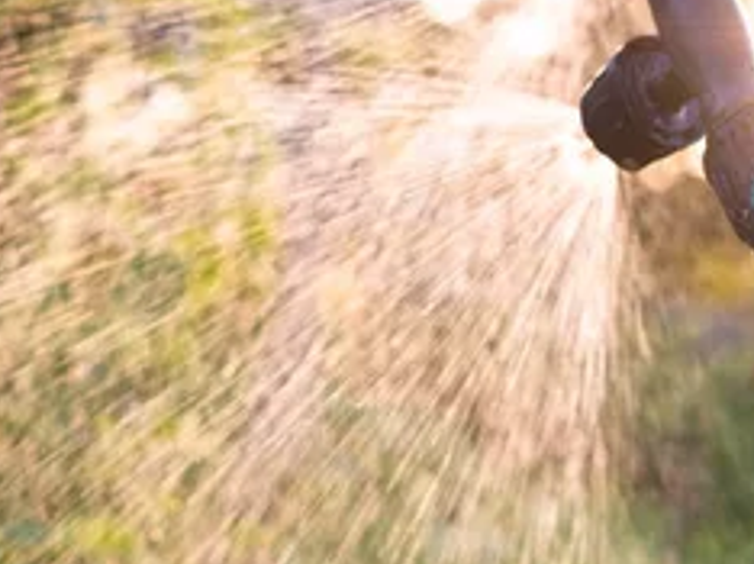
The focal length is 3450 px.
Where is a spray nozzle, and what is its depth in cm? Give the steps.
Position in the image: (642, 107)
Edge pixels: (633, 172), (646, 37)
Apparent span = √((646 - 633)² + (172 - 37)²) = 136 px
True span ≈ 2.8 cm
Depth = focal length × true span / apparent span = 3450 × 2.8 / 136 = 71.0 cm
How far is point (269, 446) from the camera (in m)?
0.953
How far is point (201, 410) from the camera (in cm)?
91.4
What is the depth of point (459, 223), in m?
1.012
